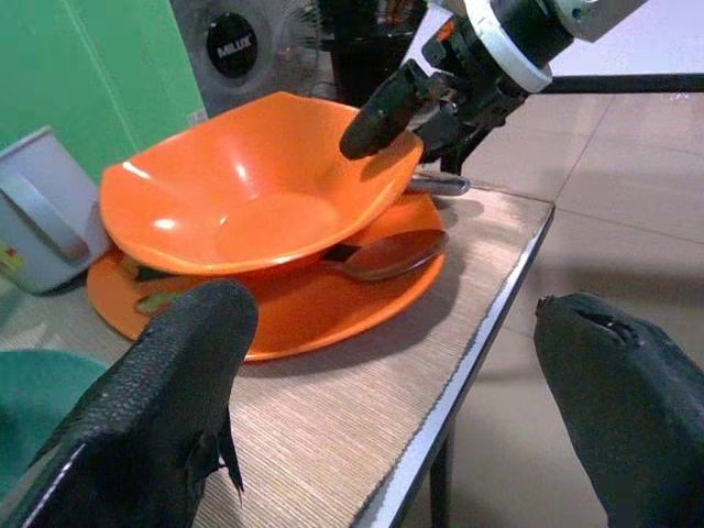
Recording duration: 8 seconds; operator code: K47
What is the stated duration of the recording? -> The stated duration of the recording is 8 seconds.
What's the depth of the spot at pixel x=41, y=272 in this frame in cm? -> 28.4
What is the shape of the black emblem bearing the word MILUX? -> Round
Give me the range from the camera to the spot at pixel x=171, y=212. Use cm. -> 30.7
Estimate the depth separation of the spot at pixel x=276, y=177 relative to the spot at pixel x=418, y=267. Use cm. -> 8.6
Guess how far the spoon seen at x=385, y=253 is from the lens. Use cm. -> 27.9
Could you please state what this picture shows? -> The picture shows a robotic gripper handling an orange bowl over an orange plate on a table.
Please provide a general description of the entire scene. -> A robotic gripper holds the edge of an orange bowl above an orange plate on a table with a woven-looking covering. A spoon rests on the plate, with a pale mug and part of a teal dish to the left. Two dark gripper fingers appear in the foreground, and a tiled floor is visible to the right.
